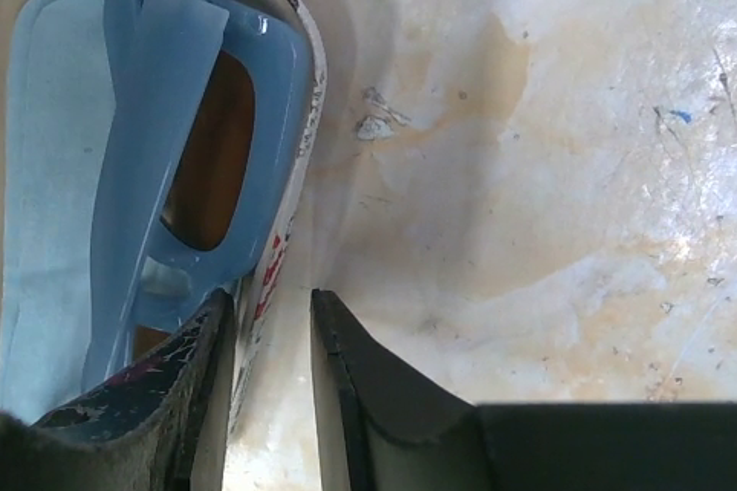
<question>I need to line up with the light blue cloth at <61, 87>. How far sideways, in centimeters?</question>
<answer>left: 4.9</answer>
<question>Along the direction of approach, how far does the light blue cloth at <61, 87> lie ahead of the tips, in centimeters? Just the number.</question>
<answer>3.1</answer>
